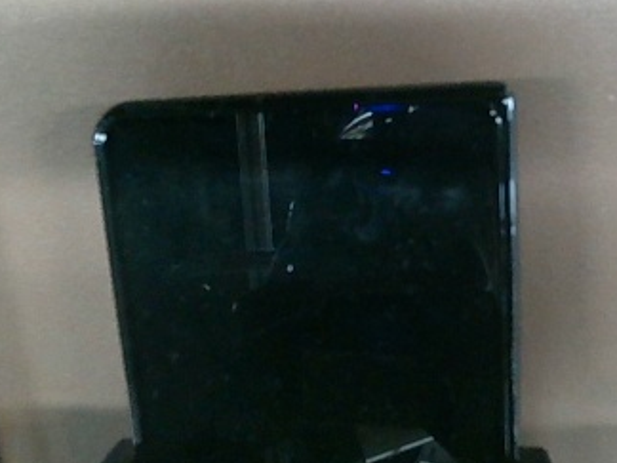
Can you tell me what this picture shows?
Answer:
A shiny black slab with rounded corners, which looks like a phone or similar device, is seen up close against a plain beige background.
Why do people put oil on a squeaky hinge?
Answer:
Oil reduces the friction between the moving parts, so the hinge turns smoothly and quietly.
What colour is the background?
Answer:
Beige or light brown
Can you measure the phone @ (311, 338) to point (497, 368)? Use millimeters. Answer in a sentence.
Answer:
My estimate is 32 mm.
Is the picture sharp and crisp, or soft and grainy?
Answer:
Soft and grainy
